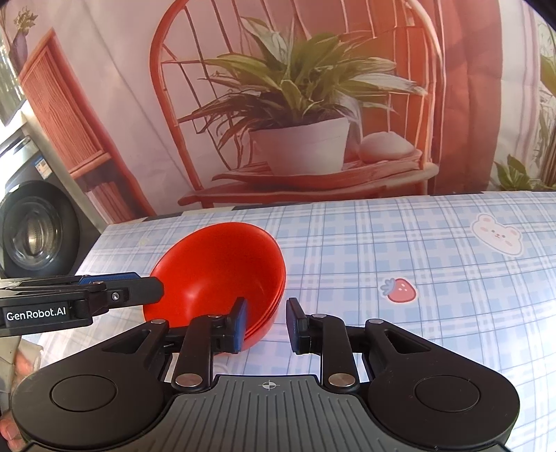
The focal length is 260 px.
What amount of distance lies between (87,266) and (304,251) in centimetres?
36.6

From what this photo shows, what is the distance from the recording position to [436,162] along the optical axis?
34.3 cm

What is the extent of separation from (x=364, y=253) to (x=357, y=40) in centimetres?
25.6

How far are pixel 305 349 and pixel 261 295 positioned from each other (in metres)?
0.085

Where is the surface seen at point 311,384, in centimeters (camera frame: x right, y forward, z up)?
(1.1, 5.6, -3.4)

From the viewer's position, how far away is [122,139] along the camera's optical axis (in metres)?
0.387

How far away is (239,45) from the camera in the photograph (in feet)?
0.846

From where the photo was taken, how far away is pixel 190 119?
351 millimetres

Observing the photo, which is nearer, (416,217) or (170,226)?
(416,217)

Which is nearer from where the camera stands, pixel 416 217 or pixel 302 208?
pixel 416 217

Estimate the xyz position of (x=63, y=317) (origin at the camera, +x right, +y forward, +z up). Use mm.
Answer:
(-103, 97, -38)

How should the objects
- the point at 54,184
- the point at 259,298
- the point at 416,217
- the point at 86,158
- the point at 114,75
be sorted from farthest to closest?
the point at 54,184, the point at 86,158, the point at 114,75, the point at 416,217, the point at 259,298

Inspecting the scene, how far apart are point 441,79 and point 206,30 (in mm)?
316

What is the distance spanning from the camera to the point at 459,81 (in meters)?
0.231

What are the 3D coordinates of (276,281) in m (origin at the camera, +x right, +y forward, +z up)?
(0.006, 0.156, -0.023)

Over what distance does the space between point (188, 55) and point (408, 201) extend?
0.341m

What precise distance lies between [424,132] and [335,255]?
252 millimetres

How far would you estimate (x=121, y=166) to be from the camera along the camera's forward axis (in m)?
0.431

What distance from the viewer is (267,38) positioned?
0.247 m

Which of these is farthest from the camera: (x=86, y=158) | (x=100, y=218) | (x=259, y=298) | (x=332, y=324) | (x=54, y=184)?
(x=54, y=184)

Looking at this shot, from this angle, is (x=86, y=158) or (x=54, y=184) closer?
(x=86, y=158)

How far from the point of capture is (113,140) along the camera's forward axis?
15.29 inches

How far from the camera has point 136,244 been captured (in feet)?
1.197
